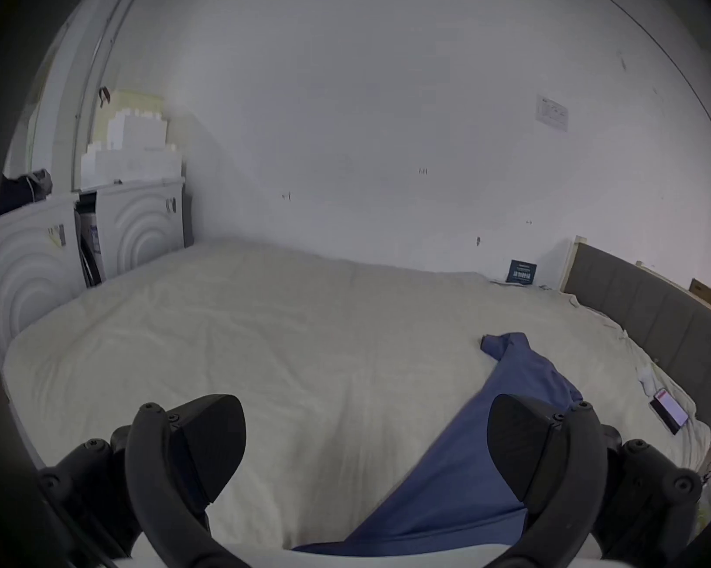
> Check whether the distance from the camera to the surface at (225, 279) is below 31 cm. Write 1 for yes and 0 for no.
0
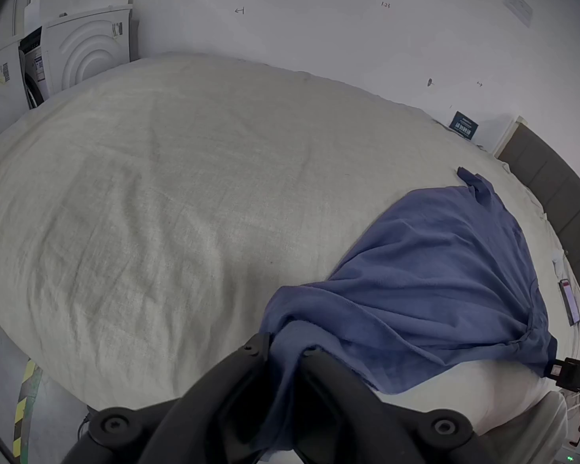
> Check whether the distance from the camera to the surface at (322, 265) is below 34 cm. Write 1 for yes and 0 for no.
1
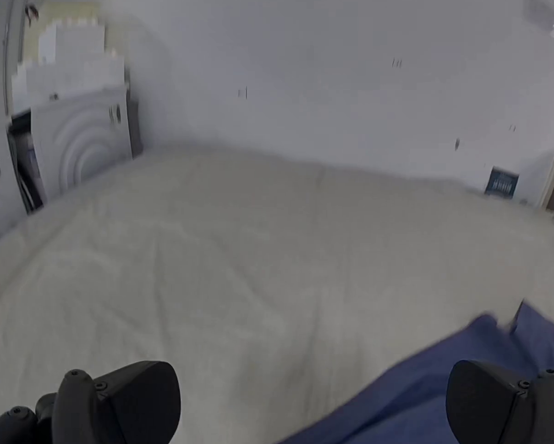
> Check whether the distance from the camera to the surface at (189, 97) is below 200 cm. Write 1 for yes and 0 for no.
1
